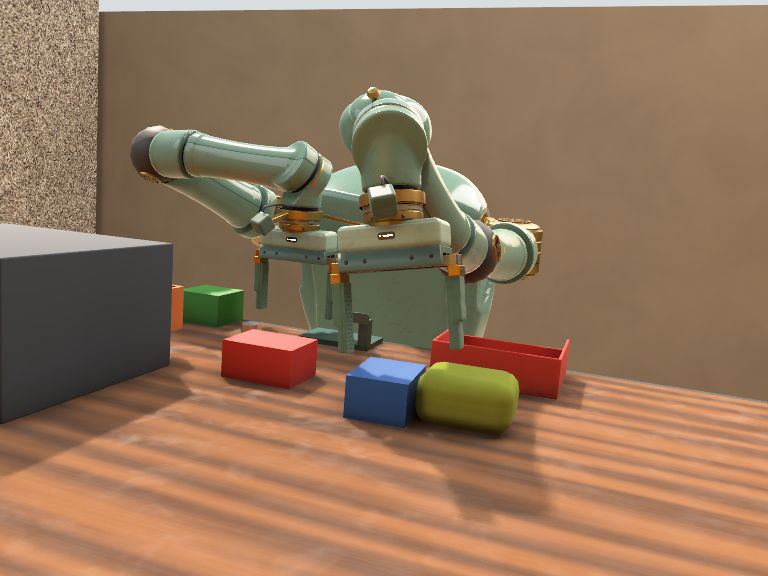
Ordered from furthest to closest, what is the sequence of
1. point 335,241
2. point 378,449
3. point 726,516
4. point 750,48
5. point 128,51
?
point 128,51 > point 750,48 > point 335,241 > point 378,449 > point 726,516

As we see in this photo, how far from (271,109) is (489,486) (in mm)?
3767

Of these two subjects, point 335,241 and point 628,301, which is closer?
point 335,241

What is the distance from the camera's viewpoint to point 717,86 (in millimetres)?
3245

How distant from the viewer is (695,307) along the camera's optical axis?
3389mm

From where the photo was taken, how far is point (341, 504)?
19.94 inches

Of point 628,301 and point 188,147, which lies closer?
point 188,147

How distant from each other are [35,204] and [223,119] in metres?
1.216

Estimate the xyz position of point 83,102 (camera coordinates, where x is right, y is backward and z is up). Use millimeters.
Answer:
(-1893, -4277, 1169)

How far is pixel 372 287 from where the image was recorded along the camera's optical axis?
4.254ft

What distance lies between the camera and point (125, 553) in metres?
0.420

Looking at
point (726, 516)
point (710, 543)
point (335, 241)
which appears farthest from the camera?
point (335, 241)

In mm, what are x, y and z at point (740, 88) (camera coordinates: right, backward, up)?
(1687, -3214, 944)

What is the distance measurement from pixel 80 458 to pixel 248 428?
15.0 cm

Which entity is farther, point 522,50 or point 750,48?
point 522,50

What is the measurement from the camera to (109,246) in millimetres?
727

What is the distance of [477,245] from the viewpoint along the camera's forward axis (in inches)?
34.30

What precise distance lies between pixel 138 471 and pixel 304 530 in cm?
15.7

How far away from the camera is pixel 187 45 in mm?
4179

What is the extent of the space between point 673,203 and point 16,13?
365.3 cm

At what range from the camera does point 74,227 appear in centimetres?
433.4

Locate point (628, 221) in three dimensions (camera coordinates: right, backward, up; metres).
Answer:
(1.241, -3.447, 0.338)

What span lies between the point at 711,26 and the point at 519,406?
10.298 feet
